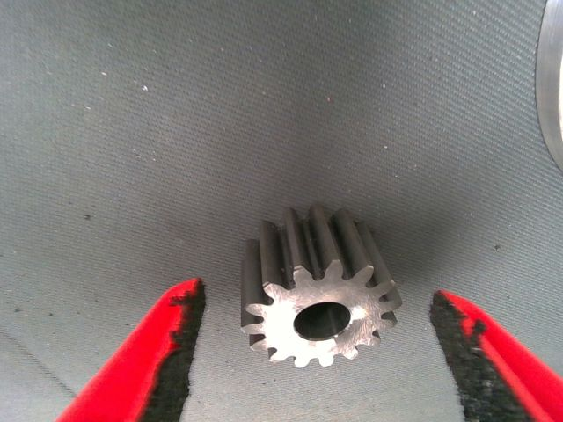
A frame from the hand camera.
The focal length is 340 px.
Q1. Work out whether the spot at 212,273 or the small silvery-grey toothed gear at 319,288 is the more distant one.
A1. spot at 212,273

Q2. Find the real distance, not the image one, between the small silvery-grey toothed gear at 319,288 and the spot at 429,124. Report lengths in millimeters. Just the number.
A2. 50

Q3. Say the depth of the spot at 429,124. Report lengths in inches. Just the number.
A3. 3.4

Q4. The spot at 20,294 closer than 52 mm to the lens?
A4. no

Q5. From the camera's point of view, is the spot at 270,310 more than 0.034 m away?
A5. yes

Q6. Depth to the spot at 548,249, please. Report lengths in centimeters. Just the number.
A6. 11.9

